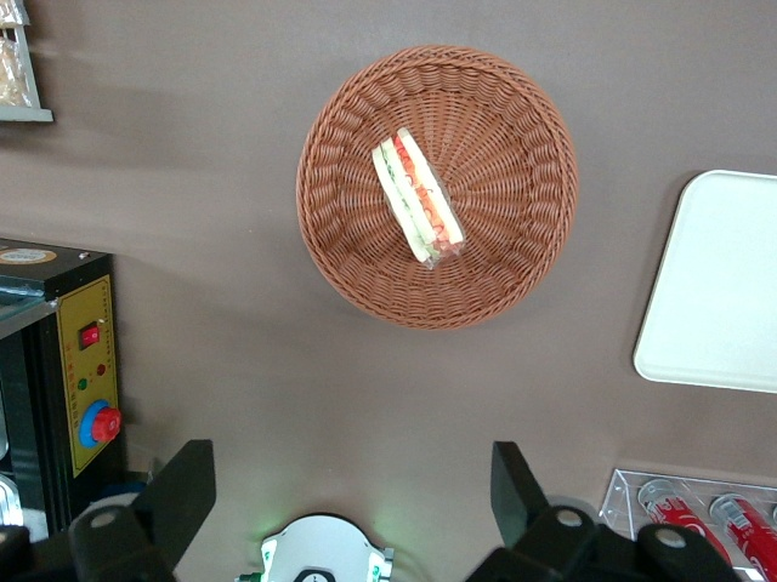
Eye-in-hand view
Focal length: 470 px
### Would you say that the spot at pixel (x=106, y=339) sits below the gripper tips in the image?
no

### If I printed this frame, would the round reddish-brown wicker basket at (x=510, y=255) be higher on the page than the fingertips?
yes

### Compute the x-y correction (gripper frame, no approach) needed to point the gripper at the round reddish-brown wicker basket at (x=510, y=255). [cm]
right: 15.2 cm and up: 3.7 cm

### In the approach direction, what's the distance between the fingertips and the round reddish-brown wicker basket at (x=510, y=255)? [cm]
39.4 cm

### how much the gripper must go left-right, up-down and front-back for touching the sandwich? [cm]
right: 3.8 cm, up: 9.8 cm and forward: 31.5 cm

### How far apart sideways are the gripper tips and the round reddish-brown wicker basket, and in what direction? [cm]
right: 15.2 cm

